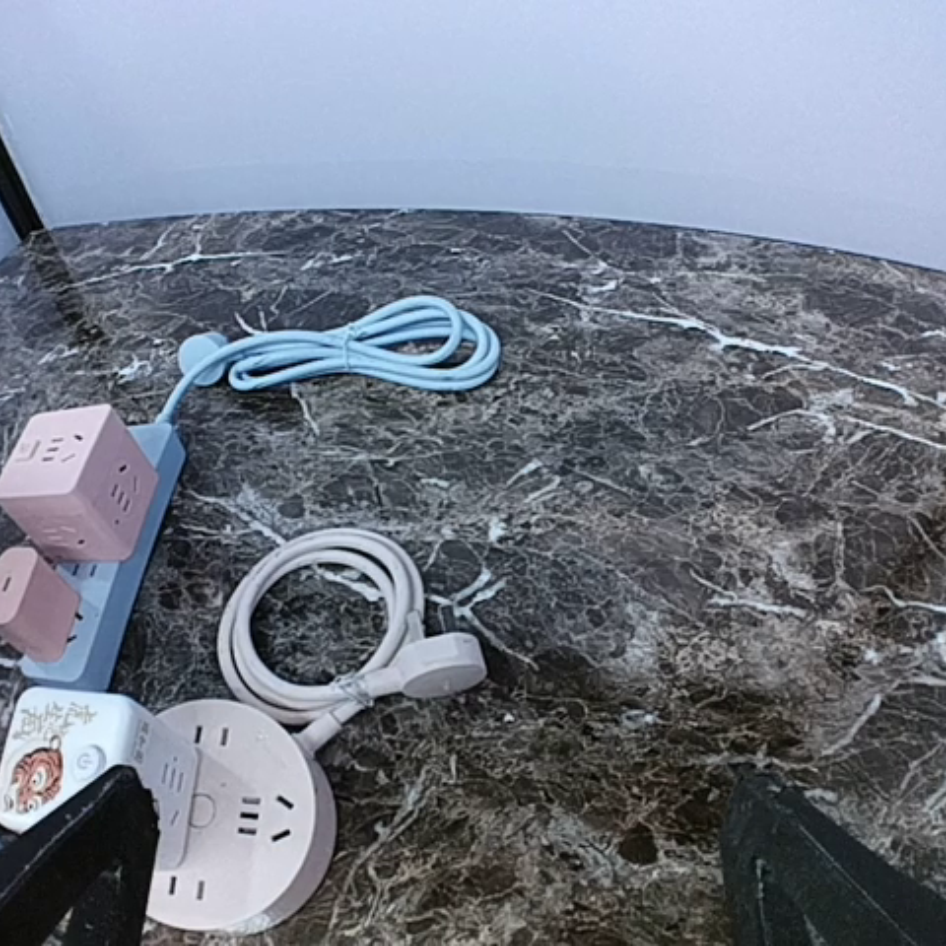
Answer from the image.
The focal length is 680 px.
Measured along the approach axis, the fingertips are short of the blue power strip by 20.8cm.
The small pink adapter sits 26.3cm from the gripper's fingertips.
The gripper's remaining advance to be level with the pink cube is 19.6cm.
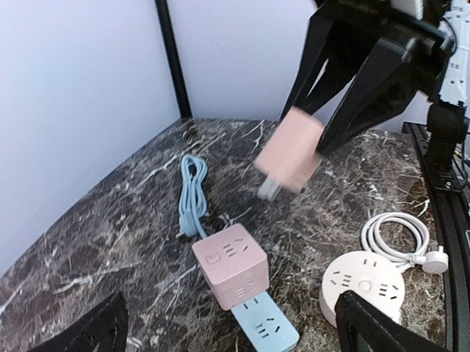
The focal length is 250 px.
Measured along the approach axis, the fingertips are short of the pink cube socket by 11.0cm.
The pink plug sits 9.1cm from the gripper's fingertips.
